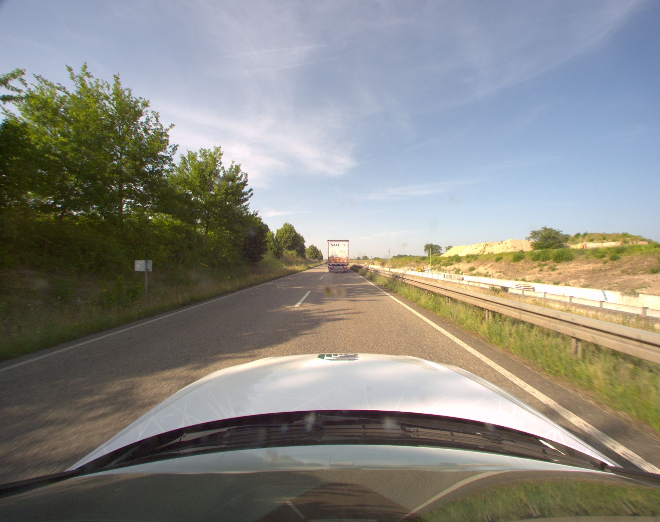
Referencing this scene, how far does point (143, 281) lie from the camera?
33.7 ft

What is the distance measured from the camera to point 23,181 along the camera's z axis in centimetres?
735

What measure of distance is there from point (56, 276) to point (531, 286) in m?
49.4

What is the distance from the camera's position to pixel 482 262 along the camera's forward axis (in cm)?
7915

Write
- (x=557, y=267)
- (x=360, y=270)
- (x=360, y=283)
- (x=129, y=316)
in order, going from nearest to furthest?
1. (x=129, y=316)
2. (x=360, y=283)
3. (x=360, y=270)
4. (x=557, y=267)

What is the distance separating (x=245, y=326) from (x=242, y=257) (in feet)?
74.4

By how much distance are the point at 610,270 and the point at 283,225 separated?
6214 cm

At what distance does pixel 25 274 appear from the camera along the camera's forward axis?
8.03 metres

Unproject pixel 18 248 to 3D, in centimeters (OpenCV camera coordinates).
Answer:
(-1081, -38, 845)

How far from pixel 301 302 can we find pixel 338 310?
1.95 meters

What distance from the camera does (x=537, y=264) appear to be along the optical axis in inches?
2183

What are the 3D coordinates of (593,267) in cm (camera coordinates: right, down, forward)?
(4498, 132, 4290)

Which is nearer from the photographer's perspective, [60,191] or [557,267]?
[60,191]

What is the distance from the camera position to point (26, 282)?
25.4 feet

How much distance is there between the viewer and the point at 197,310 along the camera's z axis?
8.10 m

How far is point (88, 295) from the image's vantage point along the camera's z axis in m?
8.73

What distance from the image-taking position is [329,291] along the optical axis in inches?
492

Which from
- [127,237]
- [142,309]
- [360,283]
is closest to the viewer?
[142,309]

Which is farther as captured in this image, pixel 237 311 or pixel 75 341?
pixel 237 311

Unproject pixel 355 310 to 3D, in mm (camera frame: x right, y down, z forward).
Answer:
(647, 1537, 7566)

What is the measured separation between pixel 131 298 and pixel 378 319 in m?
8.28

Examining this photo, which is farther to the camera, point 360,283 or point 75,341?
point 360,283

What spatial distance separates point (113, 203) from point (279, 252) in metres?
37.0
